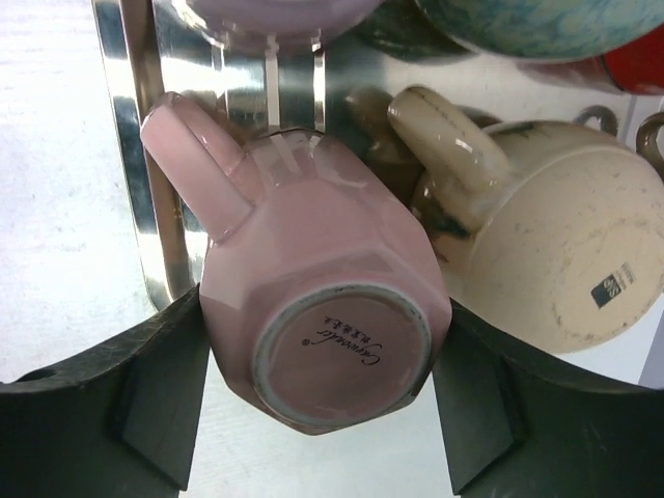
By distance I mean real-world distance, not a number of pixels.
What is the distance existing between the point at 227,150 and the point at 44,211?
0.098 metres

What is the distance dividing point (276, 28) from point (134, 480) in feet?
0.350

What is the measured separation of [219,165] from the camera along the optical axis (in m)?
0.143

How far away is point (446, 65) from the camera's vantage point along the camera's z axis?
19.3cm

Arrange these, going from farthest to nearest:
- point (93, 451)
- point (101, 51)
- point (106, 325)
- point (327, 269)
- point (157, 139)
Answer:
point (106, 325) → point (101, 51) → point (157, 139) → point (327, 269) → point (93, 451)

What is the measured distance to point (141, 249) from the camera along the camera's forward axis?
0.194m

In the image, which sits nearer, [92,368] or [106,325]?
[92,368]

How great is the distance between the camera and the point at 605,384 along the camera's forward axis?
6.6cm

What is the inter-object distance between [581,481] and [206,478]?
0.260 metres

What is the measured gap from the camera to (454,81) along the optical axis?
19.6 cm

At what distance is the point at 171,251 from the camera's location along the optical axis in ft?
0.645

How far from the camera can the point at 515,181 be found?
14.4cm

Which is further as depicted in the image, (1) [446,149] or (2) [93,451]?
(1) [446,149]

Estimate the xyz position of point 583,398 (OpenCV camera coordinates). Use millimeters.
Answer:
(36, 21, 57)

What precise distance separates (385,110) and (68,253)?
6.45 inches

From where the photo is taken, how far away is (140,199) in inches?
7.24

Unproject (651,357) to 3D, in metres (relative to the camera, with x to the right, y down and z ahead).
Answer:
(0.247, 0.085, 0.311)

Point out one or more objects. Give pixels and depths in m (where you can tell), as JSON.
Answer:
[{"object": "cream mug", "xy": [560, 239], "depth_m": 0.137}, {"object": "rack", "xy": [135, 125]}, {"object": "pink mug", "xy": [311, 270], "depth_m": 0.102}]
